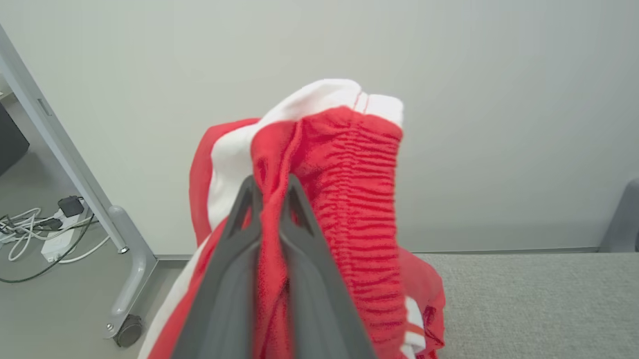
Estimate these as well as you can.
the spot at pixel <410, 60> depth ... 47.7 centimeters
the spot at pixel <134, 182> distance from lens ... 64.9 centimeters
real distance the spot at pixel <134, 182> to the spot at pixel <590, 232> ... 83.9 centimeters
